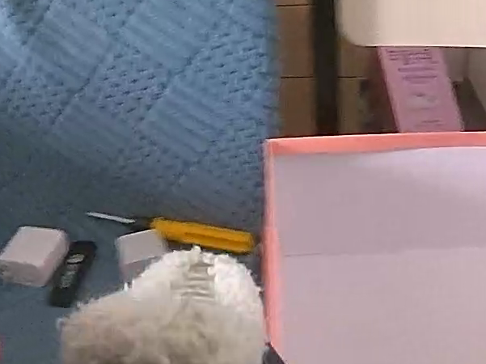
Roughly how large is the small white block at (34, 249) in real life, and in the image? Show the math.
Real size: about 6.0 cm
Edge pixels: (14, 283), (47, 229)
Apparent size = sqrt((47 - 14)^2 + (283 - 229)^2) = 63 px
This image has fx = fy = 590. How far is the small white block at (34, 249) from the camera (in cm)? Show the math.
Depth = focal length * real size / apparent size = 590 * 6.0 / 63 = 56.2 cm
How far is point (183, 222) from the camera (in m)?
0.536
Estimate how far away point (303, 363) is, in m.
0.416
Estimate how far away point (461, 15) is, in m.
0.413
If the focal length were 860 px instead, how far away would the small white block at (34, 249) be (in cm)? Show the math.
Depth = focal length * real size / apparent size = 860 * 6.0 / 63 = 81.9 cm
